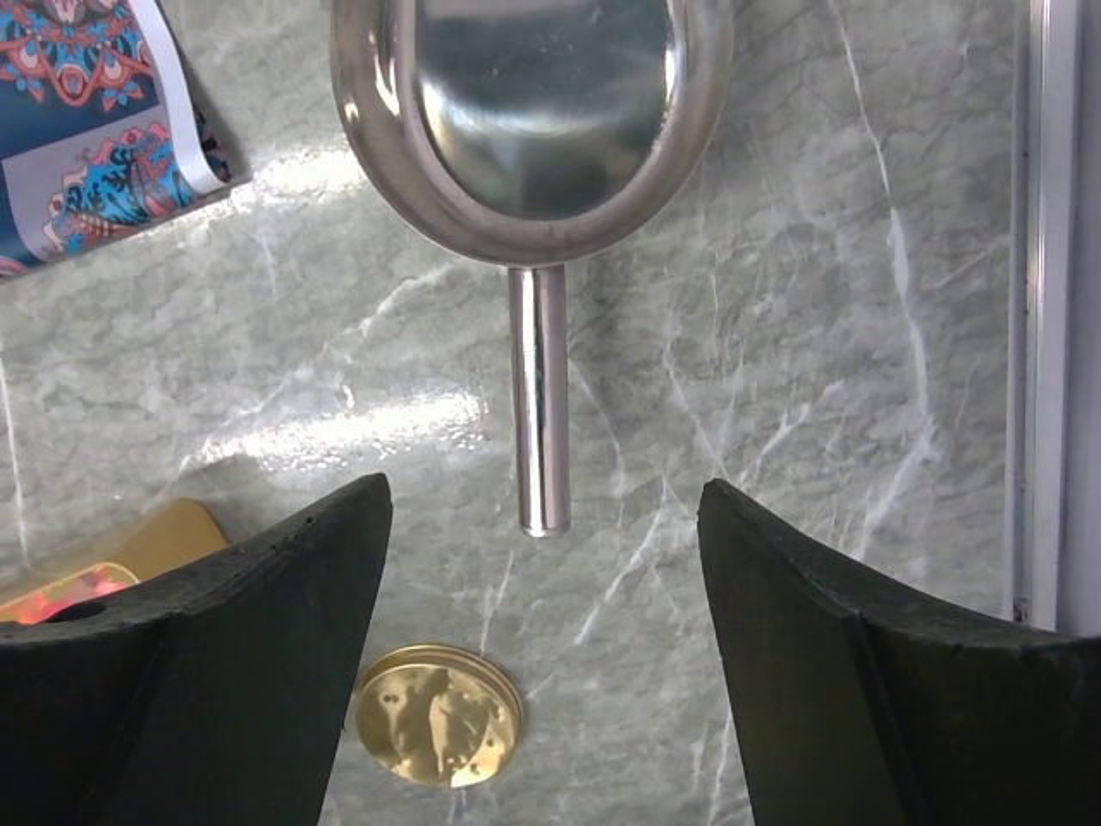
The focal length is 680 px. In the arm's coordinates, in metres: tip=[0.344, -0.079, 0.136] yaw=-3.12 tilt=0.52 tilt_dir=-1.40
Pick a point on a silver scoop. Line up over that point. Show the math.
Silver scoop: at (525, 129)
Going straight down, the gripper lands at: (573, 376)
Error right in the image ~ -0.020 m
Error up in the image ~ 0.078 m
Image right, in the arm's axes = (cos(yaw), sin(yaw)) = (cos(-3.12), sin(-3.12)) = (-1.000, -0.022)
Image up, in the arm's axes = (-sin(yaw), cos(yaw)) = (0.022, -1.000)
Move = error right * image right + error up * image up = -0.020 * (-1.000, -0.022) + 0.078 * (0.022, -1.000) = (0.022, -0.078) m
Goal = tip + move = (0.344, -0.079) + (0.022, -0.078) = (0.366, -0.157) m
Distance to move = sqrt(0.022**2 + (-0.078)**2) = 0.081 m
Lined up before the move (within 0.02 m)? 0.081 >= 0.02, so no
